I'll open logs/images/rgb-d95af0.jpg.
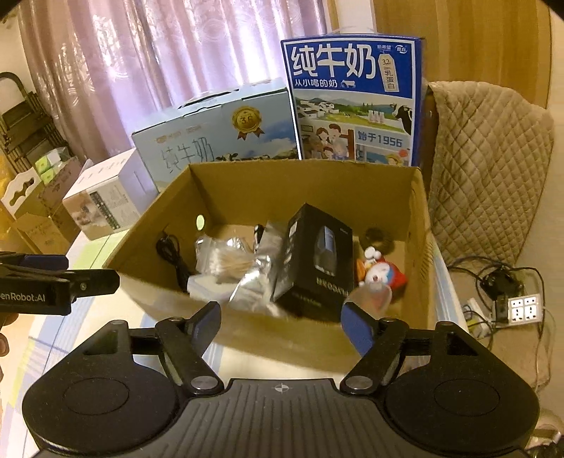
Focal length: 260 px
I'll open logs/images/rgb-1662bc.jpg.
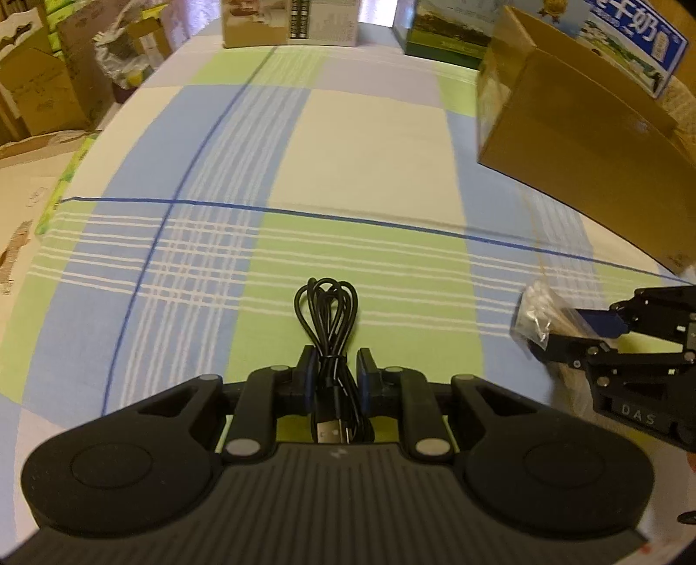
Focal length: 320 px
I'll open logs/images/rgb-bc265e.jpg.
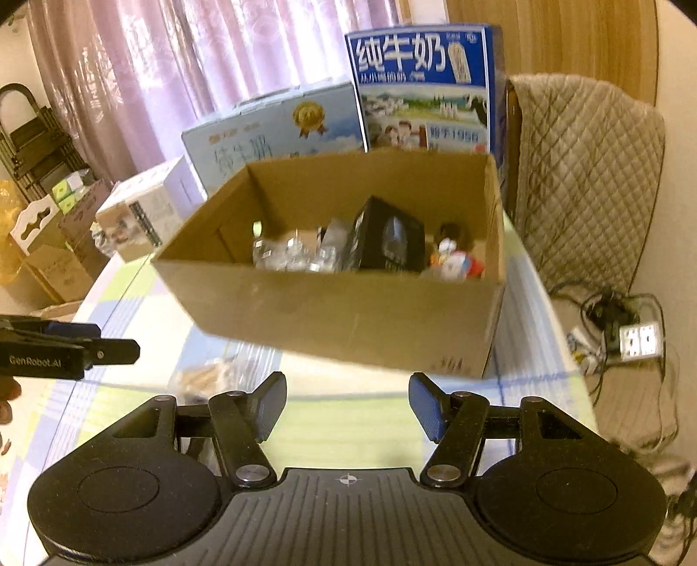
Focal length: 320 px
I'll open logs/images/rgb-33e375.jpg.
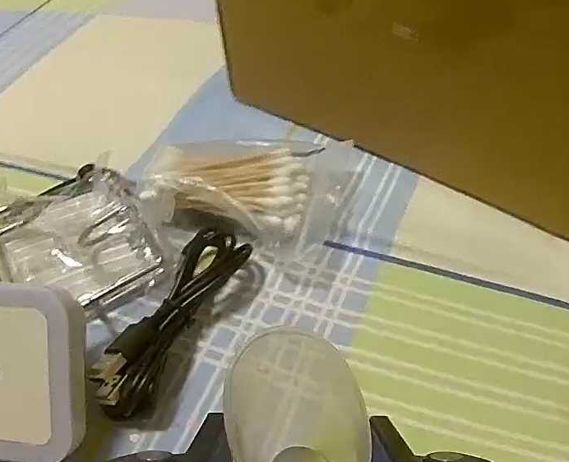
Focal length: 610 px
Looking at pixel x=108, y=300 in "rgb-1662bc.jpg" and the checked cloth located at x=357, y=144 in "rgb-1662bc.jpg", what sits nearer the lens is pixel x=108, y=300 in "rgb-1662bc.jpg".
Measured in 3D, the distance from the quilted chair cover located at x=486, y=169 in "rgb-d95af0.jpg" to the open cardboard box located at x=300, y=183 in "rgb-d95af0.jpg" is 45 cm.
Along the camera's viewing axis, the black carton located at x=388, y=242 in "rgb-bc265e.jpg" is 34 cm out.
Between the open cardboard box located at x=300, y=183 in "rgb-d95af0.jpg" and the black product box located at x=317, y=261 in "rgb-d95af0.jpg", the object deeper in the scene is the open cardboard box.
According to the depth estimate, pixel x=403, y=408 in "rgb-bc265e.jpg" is 28 cm from the camera.
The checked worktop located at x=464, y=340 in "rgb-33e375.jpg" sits 24 cm from the camera.
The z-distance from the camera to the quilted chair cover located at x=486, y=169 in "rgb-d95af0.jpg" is 44 cm.
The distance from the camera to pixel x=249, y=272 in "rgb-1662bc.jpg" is 20 cm.
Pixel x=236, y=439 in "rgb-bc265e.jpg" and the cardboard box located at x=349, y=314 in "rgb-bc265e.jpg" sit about 19 cm from each other.
